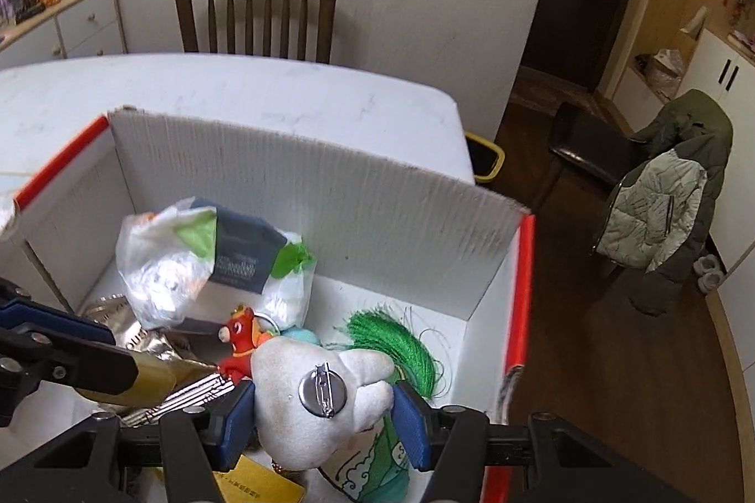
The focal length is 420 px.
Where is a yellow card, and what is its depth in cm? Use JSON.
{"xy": [256, 489], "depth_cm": 17.4}
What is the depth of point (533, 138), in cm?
182.9
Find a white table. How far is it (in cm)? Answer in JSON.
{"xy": [273, 88], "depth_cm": 46.4}
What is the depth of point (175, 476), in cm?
6.5
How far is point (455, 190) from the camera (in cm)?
20.6
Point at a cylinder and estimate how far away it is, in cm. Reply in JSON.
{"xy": [156, 379], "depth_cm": 17.2}
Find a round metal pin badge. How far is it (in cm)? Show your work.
Pixel: (320, 393)
Opposite edges: (305, 375), (340, 410)
Size in the image = sqrt((340 - 305)^2 + (410 - 375)^2) = 49 px
Actual size ≈ 1.7 cm
Depth = focal length * actual size / size in the image = 420 * 1.7 / 49 = 14.6 cm
